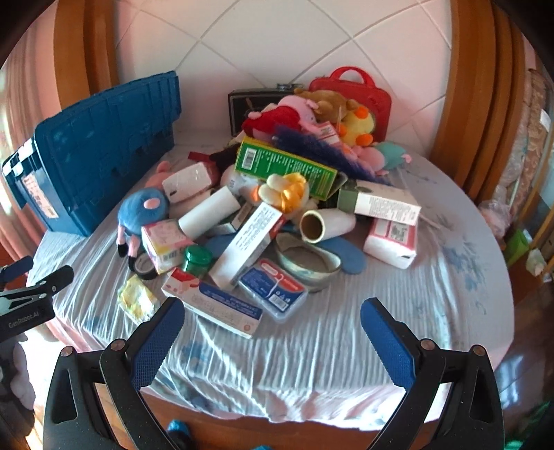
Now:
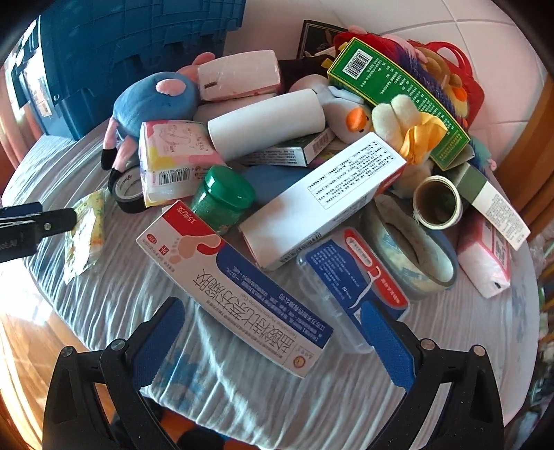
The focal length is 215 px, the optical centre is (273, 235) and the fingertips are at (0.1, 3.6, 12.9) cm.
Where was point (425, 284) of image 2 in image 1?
[315, 275]
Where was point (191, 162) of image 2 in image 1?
[176, 247]
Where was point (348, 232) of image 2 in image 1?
[262, 261]
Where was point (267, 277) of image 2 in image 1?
[224, 292]
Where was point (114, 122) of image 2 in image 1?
[122, 227]
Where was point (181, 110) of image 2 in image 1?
[161, 213]
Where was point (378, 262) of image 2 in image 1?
[282, 271]
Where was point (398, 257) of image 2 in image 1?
[292, 266]
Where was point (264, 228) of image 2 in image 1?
[219, 270]
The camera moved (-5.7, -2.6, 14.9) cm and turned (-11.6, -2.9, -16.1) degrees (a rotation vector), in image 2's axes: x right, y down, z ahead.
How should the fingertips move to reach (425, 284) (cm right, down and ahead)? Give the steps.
Match in image 1: (315, 275)
Lens distortion: too large to triangulate
Depth by eye ≈ 13.4 cm
Right of the camera ≈ 11.9 cm
Down from the camera ≈ 3.8 cm
Offset = (right, down, depth) − fingertips = (11.9, 3.8, 13.4) − (0.1, 3.6, 12.9) = (11.8, 0.2, 0.5) cm
Would closing now pinch that exact spot? no
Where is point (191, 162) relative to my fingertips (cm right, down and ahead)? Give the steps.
Match in image 1: (176, 247)
Lens distortion: too large to triangulate
Depth by eye ≈ 14.8 cm
Right of the camera ≈ -6.3 cm
Down from the camera ≈ -5.6 cm
Offset = (right, down, depth) − fingertips = (-6.3, -5.6, 14.8) − (0.1, 3.6, 12.9) = (-6.4, -9.2, 1.9) cm
Would closing now pinch that exact spot? no
